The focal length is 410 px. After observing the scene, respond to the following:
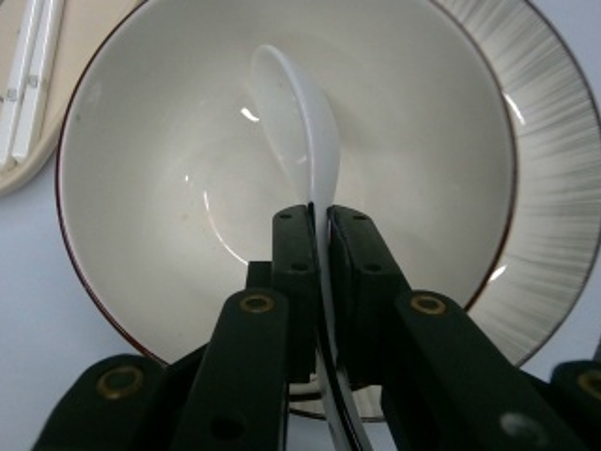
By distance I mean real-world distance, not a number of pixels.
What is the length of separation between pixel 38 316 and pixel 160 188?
7.8cm

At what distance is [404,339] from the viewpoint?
0.068 m

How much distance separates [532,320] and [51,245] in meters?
0.189

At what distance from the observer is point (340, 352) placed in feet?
0.279

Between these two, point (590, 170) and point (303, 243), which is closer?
point (303, 243)

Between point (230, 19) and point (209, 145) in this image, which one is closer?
point (230, 19)

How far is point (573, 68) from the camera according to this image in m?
0.155

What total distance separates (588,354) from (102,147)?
20.2 centimetres

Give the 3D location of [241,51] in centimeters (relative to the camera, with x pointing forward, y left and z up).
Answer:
(13.4, 2.0, 5.8)

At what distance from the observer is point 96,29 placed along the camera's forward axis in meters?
0.180

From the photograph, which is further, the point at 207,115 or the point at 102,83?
the point at 207,115

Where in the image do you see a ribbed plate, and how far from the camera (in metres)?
(558, 188), 0.159 metres

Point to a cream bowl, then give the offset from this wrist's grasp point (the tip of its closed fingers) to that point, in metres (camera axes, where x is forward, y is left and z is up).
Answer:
[158, 141], offset (0.026, 0.053, 0.035)

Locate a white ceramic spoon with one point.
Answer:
(290, 113)

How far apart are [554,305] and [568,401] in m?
0.100

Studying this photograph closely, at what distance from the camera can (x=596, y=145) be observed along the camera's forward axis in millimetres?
152

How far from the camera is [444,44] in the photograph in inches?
4.41

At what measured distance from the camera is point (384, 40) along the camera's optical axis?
0.405 ft

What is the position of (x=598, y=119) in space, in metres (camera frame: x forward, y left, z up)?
(0.152, -0.108, 0.039)

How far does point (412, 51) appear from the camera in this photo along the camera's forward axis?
121 mm
